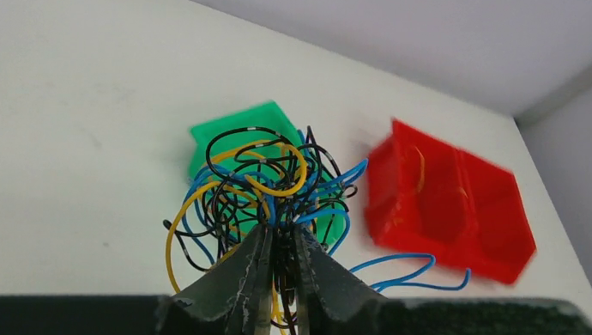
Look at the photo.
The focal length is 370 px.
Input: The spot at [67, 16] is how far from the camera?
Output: around 49.1 centimetres
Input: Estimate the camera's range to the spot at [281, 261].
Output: around 12.5 centimetres
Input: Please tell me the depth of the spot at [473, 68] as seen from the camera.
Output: around 80.2 centimetres
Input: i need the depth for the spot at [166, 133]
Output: around 45.8 centimetres
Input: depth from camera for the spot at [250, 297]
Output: around 7.7 centimetres
